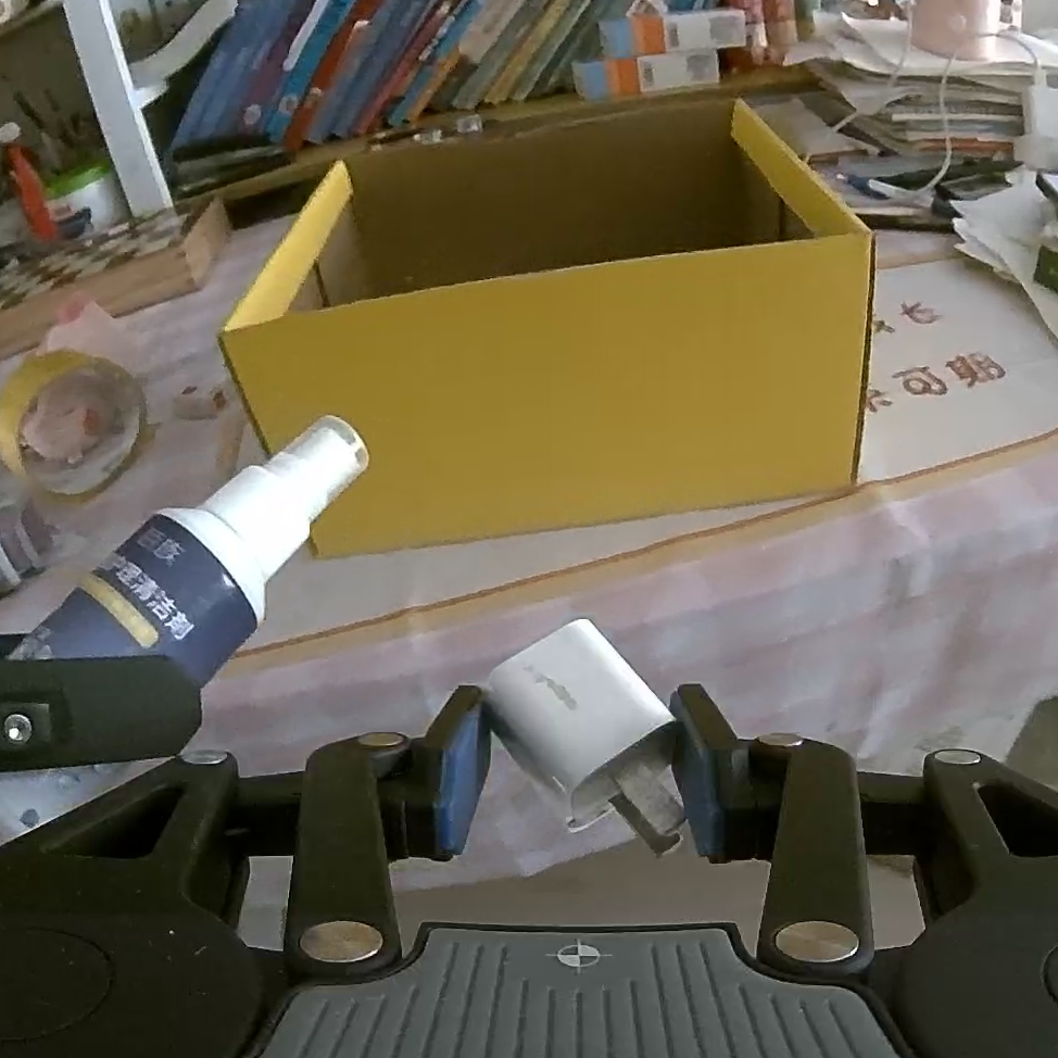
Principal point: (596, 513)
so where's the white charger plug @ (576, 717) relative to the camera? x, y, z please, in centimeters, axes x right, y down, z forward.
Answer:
(-0.1, 3.4, 13.2)
